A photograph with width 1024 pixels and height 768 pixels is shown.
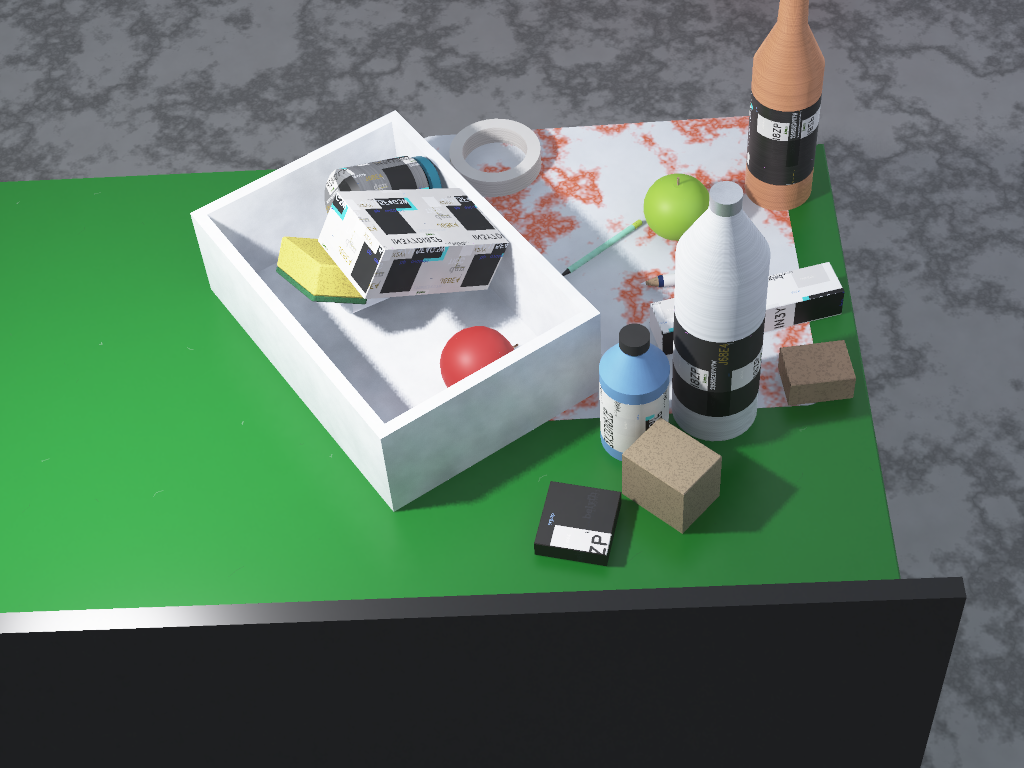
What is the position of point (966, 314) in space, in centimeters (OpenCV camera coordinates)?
(71.4, -10.9, 277.6)

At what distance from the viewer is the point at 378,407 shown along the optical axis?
6.065 feet

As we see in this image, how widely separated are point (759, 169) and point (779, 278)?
0.150 meters

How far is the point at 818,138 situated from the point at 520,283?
132.7 cm

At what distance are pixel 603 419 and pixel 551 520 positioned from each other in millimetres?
118

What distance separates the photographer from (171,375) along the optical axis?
6.221ft

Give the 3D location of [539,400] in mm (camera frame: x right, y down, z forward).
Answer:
(28, 17, 1795)

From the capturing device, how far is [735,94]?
3.126 m

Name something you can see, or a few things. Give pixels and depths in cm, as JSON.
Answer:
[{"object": "box", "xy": [816, 372], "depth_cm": 180.8}]

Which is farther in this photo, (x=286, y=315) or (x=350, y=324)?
(x=350, y=324)

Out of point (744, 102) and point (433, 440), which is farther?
point (744, 102)

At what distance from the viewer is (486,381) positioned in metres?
1.718

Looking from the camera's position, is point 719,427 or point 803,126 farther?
point 803,126

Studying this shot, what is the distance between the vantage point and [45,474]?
71.68 inches

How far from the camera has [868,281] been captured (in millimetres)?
2831

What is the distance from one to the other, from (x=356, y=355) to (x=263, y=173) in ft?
1.037

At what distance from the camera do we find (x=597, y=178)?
6.728ft

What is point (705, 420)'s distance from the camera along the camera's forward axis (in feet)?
5.832
